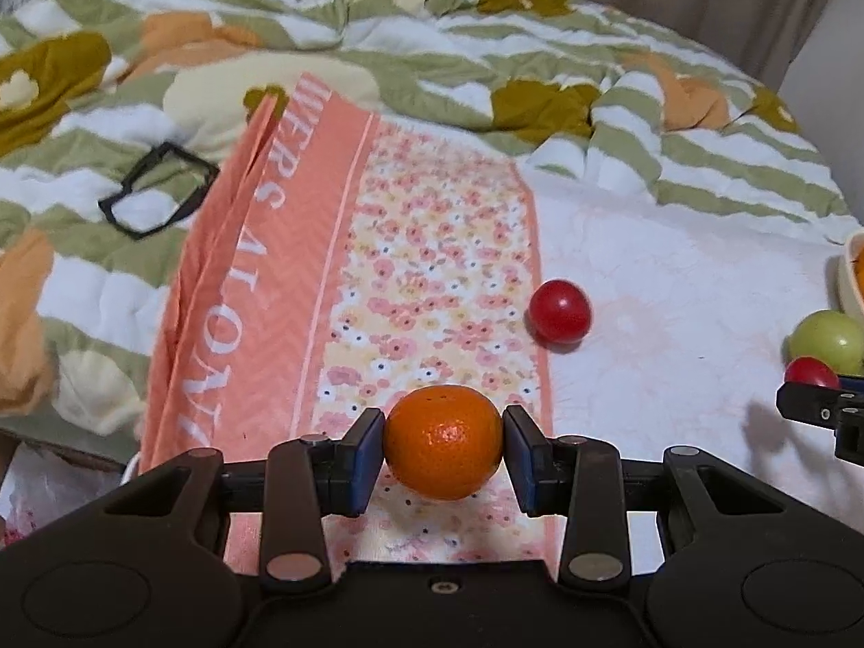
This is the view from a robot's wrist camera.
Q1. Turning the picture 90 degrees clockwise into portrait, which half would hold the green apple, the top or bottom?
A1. bottom

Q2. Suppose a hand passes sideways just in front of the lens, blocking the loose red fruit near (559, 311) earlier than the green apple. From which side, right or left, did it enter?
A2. left

